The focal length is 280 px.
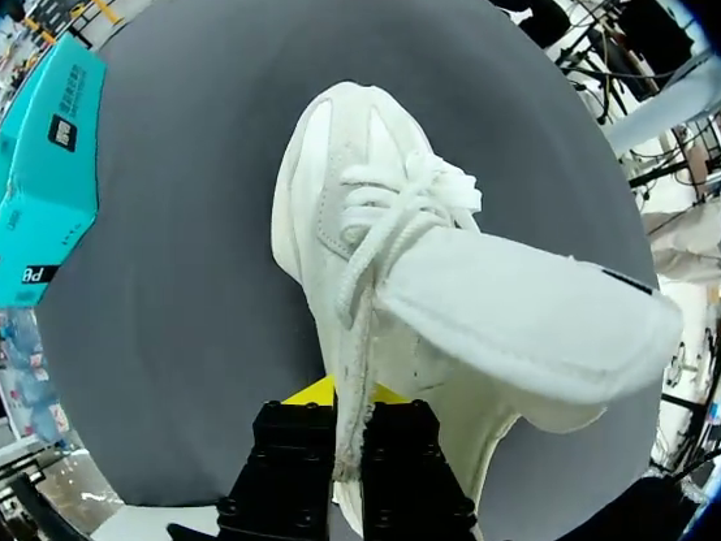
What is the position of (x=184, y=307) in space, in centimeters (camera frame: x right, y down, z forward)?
(-17.0, 3.6, 22.5)

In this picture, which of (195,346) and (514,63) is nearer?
(195,346)

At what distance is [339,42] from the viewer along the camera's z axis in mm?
242

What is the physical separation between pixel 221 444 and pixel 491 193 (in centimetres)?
37.1

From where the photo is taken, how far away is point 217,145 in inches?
9.20

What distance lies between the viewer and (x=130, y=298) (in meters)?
0.224

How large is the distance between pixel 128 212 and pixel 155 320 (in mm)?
133

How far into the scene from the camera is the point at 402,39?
24.3cm

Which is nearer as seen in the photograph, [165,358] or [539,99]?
[165,358]

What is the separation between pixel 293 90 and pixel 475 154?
197mm

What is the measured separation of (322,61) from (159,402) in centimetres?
42.3

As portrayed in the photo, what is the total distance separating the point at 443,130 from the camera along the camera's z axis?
237 mm

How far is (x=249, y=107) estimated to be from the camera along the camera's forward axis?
236 mm

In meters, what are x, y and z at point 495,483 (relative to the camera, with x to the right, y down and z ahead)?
(0.162, 0.249, 0.221)

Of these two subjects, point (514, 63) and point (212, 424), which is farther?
point (514, 63)

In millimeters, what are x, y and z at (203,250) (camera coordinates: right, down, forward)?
(-147, -19, 228)

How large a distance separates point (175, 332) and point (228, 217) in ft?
0.418

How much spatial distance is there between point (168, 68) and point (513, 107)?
46.4 centimetres

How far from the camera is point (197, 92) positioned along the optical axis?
9.35 inches

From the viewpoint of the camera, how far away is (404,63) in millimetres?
241

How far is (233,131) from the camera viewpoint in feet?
0.770
